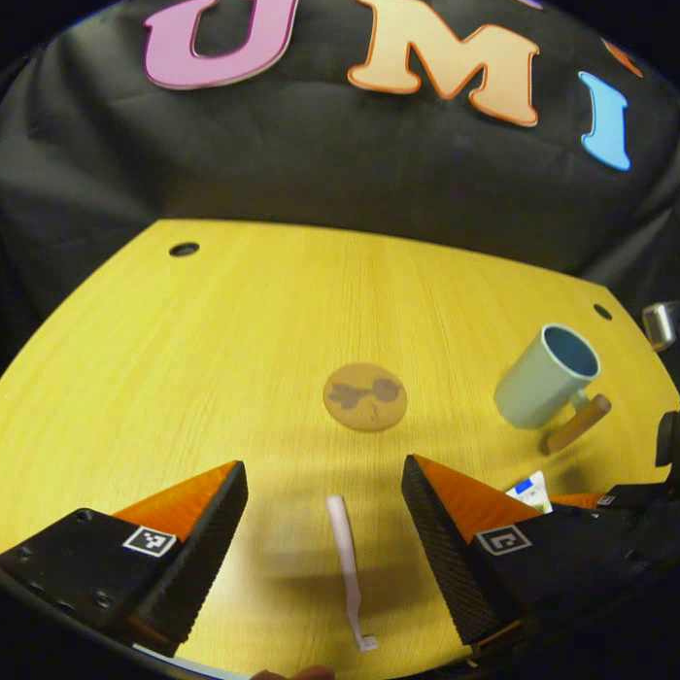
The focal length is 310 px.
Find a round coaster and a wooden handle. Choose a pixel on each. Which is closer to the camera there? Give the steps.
Round coaster: pixel (366, 394), depth ≈ 29.7 cm
Wooden handle: pixel (564, 435), depth ≈ 22.2 cm
Compare the depths: 22.2 < 29.7
Answer: wooden handle
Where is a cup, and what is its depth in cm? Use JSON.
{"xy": [556, 367], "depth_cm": 21.7}
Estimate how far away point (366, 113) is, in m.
0.37
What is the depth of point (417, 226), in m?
0.55
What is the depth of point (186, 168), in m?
0.44
